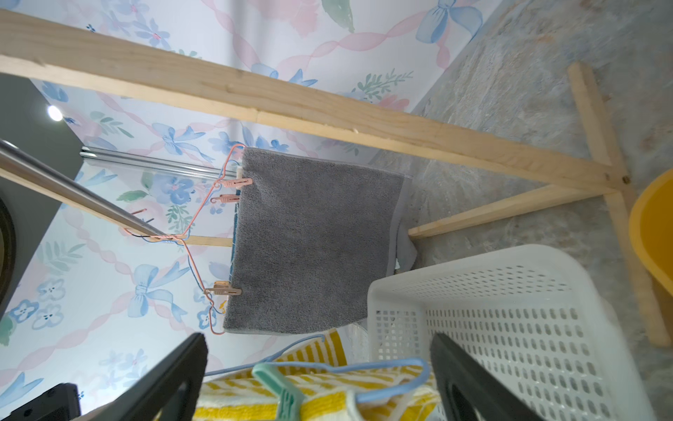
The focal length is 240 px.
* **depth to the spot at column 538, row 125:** 12.6 inches
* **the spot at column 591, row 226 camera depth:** 10.1 inches
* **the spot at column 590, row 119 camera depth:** 9.9 inches
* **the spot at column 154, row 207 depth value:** 32.0 inches
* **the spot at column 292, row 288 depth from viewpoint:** 21.7 inches
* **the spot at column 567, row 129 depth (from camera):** 11.4 inches
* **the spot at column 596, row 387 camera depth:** 9.0 inches
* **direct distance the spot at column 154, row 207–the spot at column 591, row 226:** 40.7 inches
